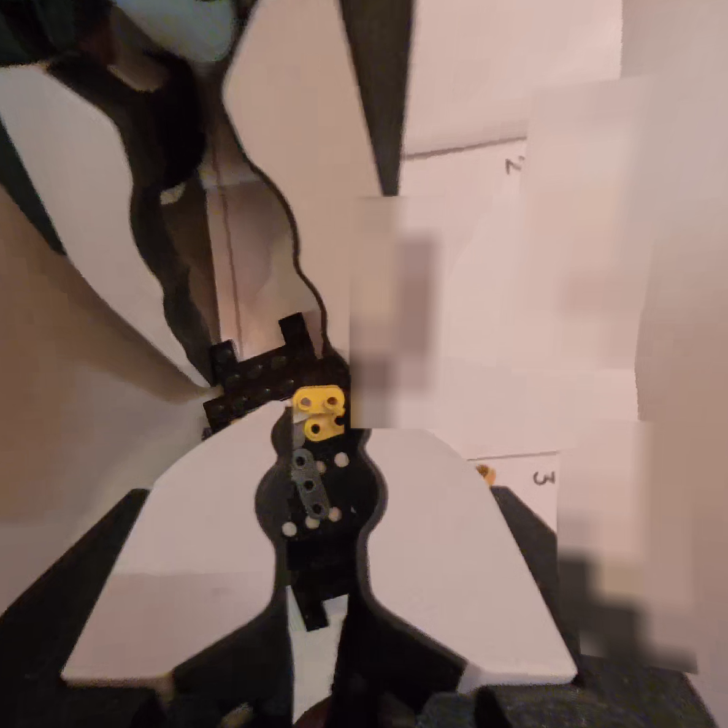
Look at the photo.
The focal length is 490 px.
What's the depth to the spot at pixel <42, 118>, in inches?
That's 4.4 inches.
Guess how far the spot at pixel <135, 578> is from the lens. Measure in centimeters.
About 6.9 centimeters.
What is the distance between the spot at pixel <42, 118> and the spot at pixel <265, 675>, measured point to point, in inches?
They're about 4.8 inches apart.
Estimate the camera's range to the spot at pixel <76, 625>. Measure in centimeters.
6.1 centimeters.
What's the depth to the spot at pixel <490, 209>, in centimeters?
16.7 centimeters from the camera.
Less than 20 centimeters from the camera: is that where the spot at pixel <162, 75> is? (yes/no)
yes
